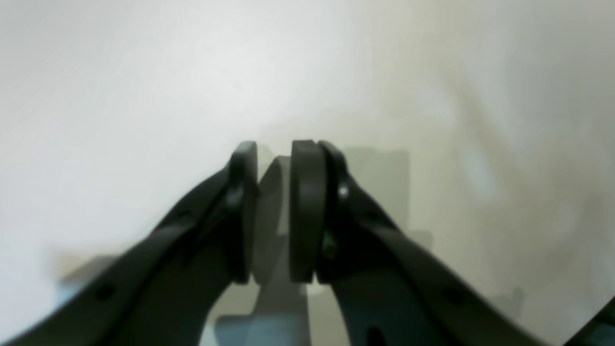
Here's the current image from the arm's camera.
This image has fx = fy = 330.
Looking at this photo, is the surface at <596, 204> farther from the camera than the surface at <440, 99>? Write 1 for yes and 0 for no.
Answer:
1
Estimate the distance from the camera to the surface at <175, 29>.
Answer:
11.0 centimeters
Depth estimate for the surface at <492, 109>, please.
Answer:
15.9 centimeters
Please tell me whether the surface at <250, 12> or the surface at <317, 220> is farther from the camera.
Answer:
the surface at <250, 12>
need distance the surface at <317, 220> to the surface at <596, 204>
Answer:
18.6 centimeters
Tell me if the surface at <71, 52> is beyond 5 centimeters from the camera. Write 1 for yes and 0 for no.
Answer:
1
